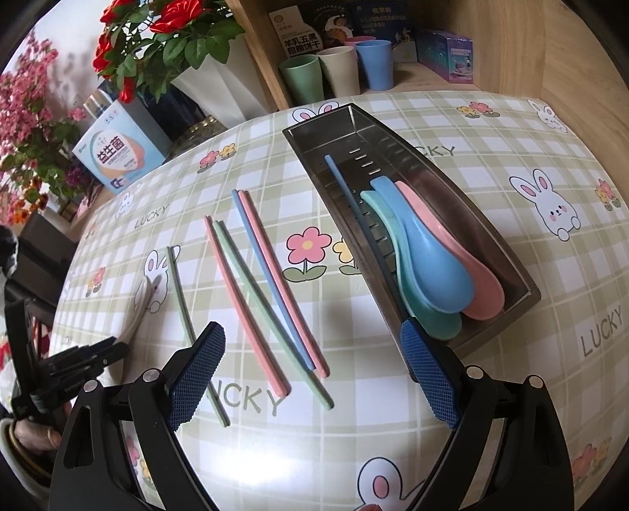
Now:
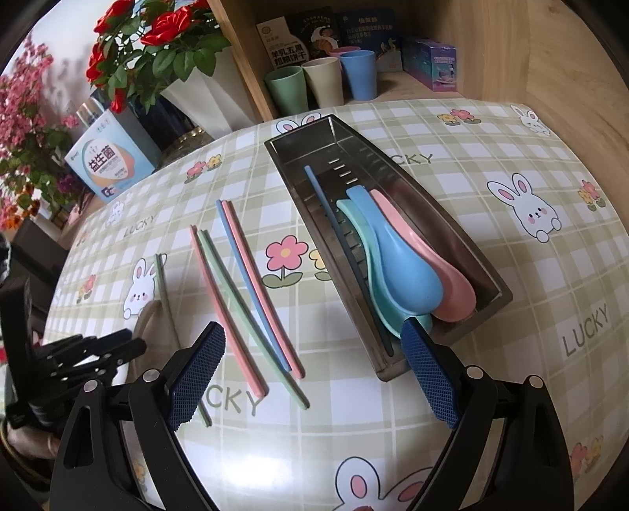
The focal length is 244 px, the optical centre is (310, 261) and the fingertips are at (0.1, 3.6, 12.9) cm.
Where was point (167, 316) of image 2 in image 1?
[181, 310]
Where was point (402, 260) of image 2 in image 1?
[431, 254]
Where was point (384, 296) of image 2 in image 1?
[413, 292]
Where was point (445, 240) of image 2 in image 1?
[473, 235]
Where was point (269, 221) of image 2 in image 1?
[288, 211]
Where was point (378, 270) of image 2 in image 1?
[407, 265]
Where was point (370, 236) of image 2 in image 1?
[397, 228]
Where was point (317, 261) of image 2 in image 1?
[342, 254]
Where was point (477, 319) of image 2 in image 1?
[507, 318]
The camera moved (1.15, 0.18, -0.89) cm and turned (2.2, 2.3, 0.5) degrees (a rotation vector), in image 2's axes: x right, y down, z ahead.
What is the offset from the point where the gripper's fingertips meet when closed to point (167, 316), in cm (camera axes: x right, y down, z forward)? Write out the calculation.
Match in image 1: (181, 310)
Lens distortion: too large to triangulate
Depth by eye ~ 22.7 cm
Right of the camera ~ -15.6 cm
Down from the camera ~ 6.0 cm
From the fingertips = (right, down, depth) - fingertips = (-15.6, 6.0, 22.7) - (0.1, 3.6, 12.9) = (-15.7, 2.4, 9.8) cm
If I closed now, would that point be between the fingertips? no
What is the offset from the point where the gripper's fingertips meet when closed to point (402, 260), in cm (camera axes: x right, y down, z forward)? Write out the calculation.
Match in image 1: (431, 254)
Lens distortion: too large to triangulate
Depth by eye ~ 16.4 cm
Right of the camera ~ 6.5 cm
Down from the camera ~ -0.1 cm
From the fingertips = (right, down, depth) - fingertips = (6.5, -0.1, 16.4) - (0.1, 3.6, 12.9) = (6.4, -3.7, 3.5) cm
If I closed now, would that point be between the fingertips? no
